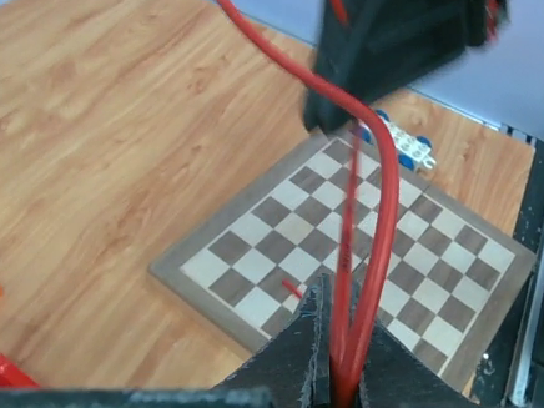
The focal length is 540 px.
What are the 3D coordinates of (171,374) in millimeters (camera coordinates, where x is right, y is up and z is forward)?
(-83, -144, 463)

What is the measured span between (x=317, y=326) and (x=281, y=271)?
406 millimetres

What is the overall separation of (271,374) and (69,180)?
54.1 cm

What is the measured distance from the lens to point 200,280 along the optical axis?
495mm

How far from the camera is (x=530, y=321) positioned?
528mm

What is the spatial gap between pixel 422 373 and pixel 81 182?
54.6cm

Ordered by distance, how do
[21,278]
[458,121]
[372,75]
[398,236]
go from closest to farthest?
[372,75], [21,278], [398,236], [458,121]

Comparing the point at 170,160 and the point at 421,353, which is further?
the point at 170,160

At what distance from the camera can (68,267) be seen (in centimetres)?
51.7

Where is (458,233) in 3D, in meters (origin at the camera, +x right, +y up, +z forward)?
(0.202, -0.032, 0.565)

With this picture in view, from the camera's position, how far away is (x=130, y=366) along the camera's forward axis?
464 millimetres

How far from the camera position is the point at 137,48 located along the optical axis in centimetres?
73.2

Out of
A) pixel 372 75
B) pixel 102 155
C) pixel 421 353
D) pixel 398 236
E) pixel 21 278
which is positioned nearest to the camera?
pixel 372 75

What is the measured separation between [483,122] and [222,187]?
42.2 cm

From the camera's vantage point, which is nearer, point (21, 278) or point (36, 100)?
point (21, 278)

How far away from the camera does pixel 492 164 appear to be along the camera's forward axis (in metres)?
0.68

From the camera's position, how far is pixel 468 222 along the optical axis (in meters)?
0.58

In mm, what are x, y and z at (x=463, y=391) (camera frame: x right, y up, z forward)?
(176, -172, 471)

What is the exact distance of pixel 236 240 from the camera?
1.727 ft

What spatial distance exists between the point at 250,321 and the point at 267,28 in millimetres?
497

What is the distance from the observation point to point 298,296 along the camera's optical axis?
1.620 ft

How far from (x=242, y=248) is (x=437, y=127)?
34.6 centimetres

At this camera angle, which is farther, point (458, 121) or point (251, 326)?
point (458, 121)
